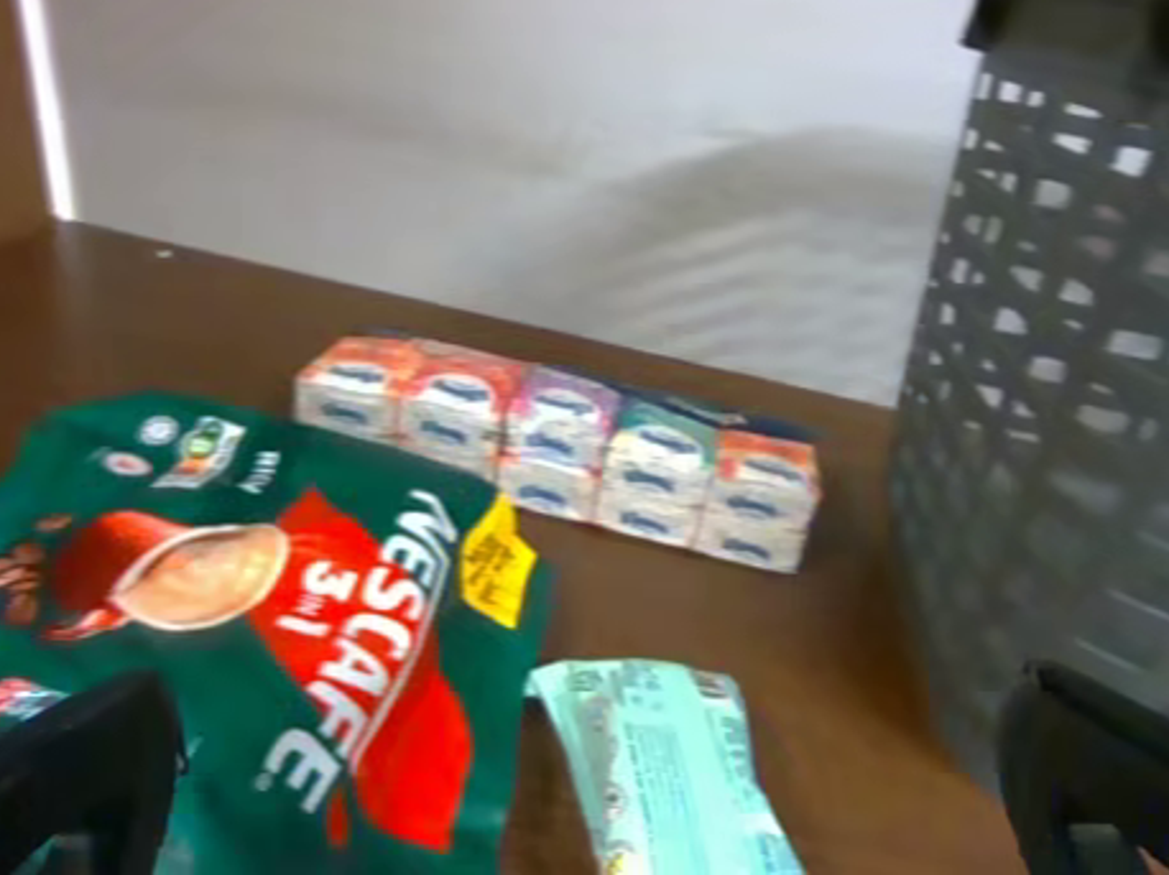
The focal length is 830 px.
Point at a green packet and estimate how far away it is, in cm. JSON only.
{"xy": [644, 713], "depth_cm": 28.1}
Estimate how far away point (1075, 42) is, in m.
0.26
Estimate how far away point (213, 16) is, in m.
0.59
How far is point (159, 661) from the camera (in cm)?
22.1
